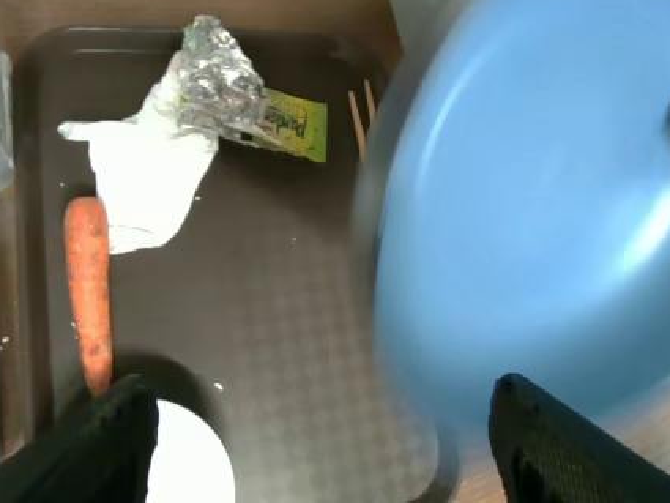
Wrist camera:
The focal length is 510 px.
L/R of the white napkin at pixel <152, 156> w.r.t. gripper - left
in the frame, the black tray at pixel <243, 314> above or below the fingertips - above
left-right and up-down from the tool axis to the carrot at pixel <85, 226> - left by 0.161 metres, down by 0.083 metres
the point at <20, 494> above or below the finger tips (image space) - below
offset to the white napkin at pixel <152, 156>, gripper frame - left by 0.128 metres, down by 0.053 metres, forward by 0.290 metres
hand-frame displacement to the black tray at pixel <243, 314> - left by 0.062 metres, down by 0.162 metres, forward by 0.245 metres
